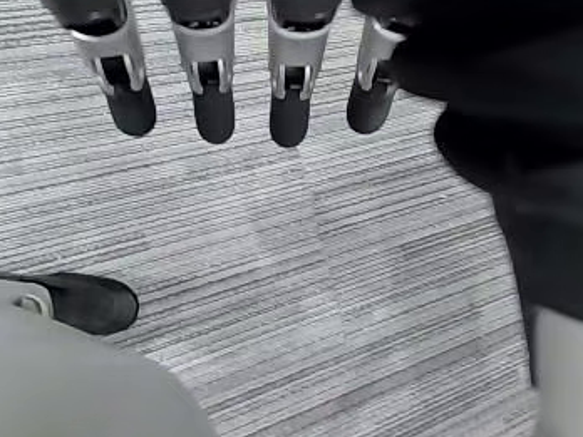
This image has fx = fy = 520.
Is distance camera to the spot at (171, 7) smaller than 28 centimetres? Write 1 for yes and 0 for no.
1
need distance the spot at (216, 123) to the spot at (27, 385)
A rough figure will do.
Roughly 10 centimetres.
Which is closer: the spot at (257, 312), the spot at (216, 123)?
The spot at (216, 123) sits closer.
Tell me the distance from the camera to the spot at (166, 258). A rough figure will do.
Looks like 63 centimetres.
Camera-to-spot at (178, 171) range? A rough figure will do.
That's 64 centimetres.
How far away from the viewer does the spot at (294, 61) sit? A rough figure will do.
Maybe 14 centimetres.
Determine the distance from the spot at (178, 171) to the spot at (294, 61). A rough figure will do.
It comes to 52 centimetres.
